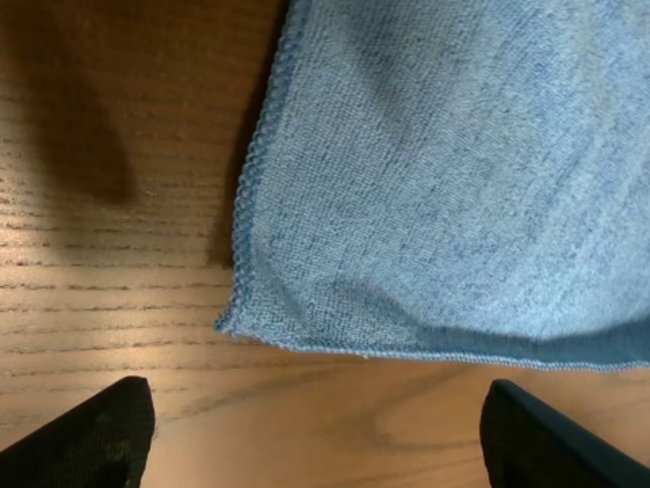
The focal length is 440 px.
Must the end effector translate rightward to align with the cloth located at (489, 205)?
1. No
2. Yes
2. Yes
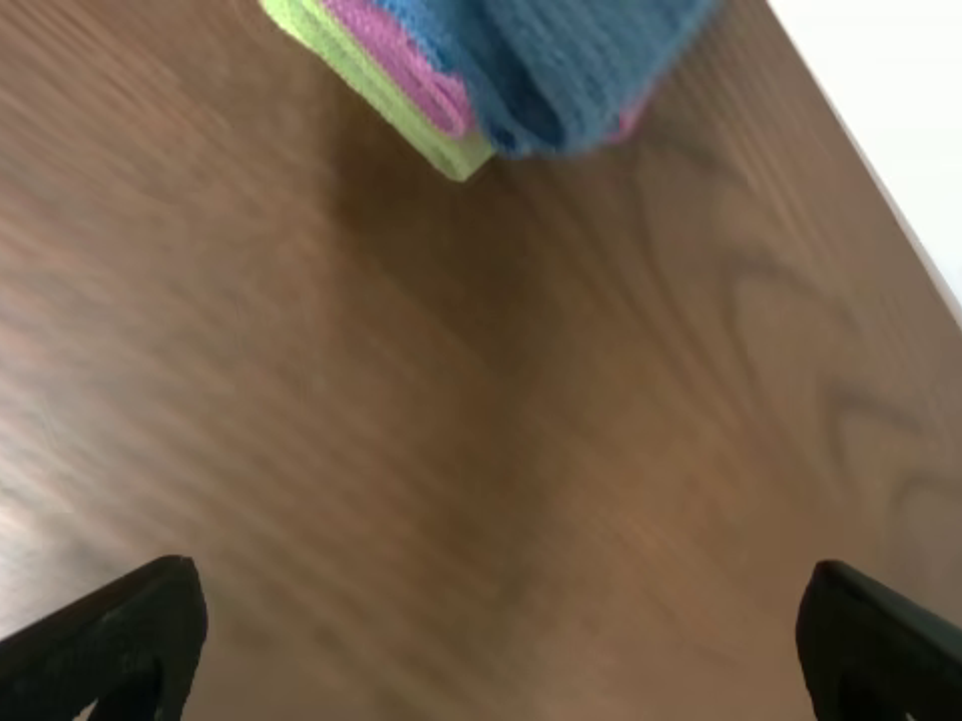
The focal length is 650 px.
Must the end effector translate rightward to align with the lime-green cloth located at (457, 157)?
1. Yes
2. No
2. No
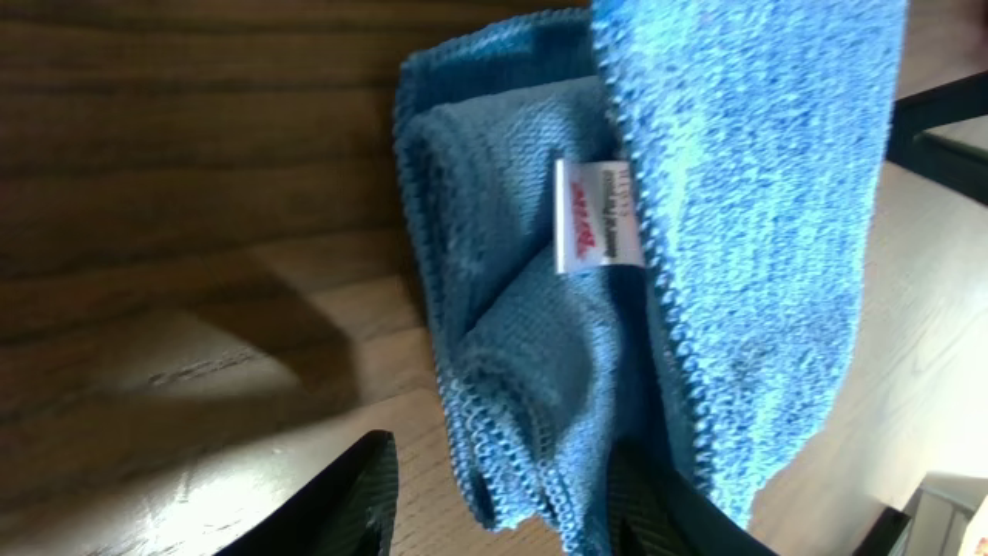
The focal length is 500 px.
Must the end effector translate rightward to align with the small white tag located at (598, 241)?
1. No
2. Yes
2. Yes
